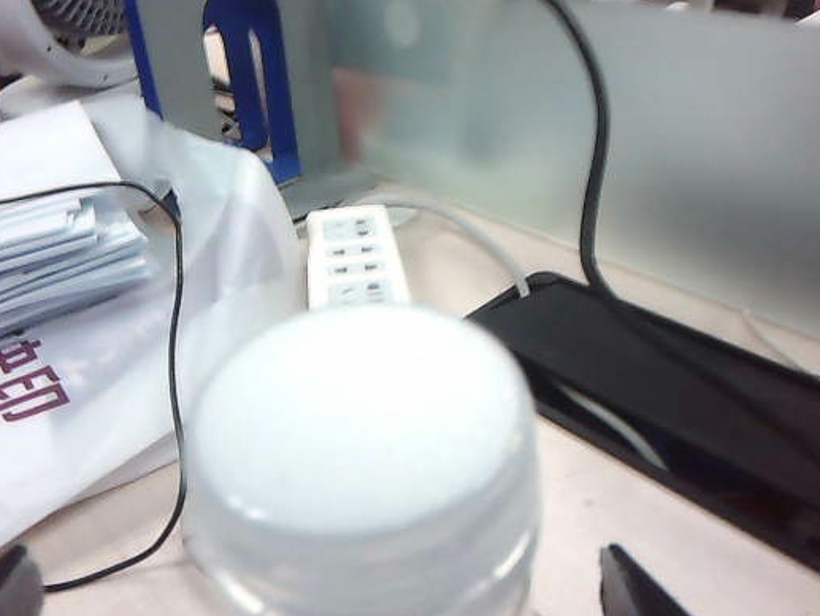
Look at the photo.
the white power strip offset from the gripper tips along pointing direction	295 mm.
